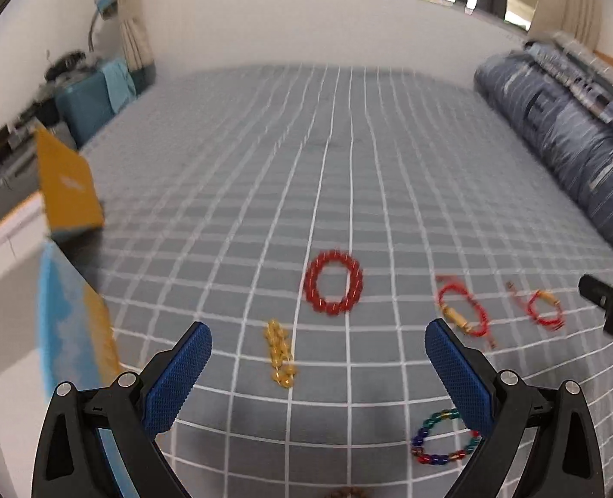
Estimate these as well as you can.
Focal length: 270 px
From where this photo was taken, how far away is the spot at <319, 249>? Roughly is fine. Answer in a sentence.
The camera is separated from the spot at <319, 249> by 12 inches.
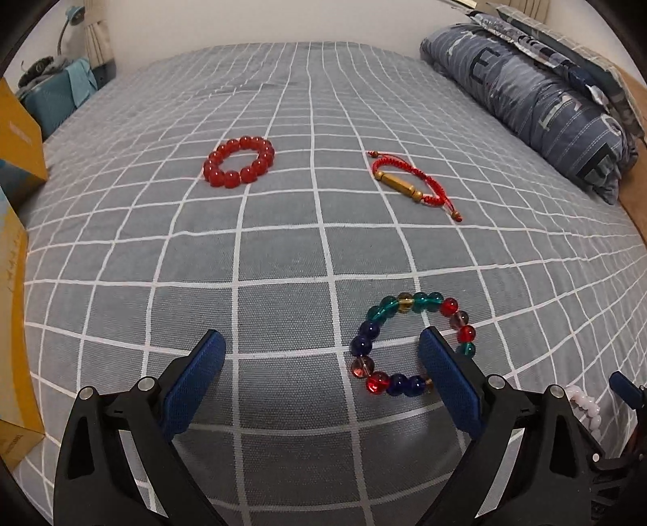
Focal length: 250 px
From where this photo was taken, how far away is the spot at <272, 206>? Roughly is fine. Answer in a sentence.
The camera is separated from the spot at <272, 206> by 6 inches.
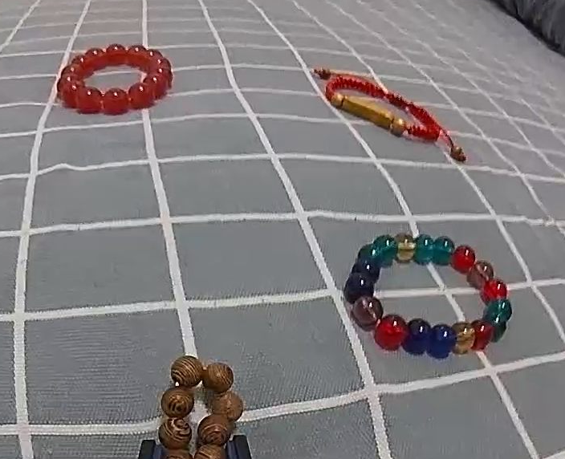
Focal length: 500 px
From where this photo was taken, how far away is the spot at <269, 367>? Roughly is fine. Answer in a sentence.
The camera is separated from the spot at <269, 367> by 5 inches.
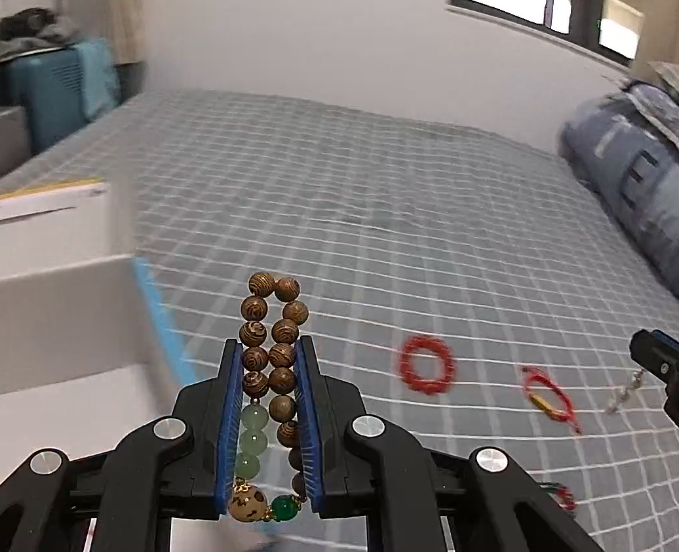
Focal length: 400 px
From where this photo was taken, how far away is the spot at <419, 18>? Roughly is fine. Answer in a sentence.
The camera is separated from the spot at <419, 18> by 40 inches.
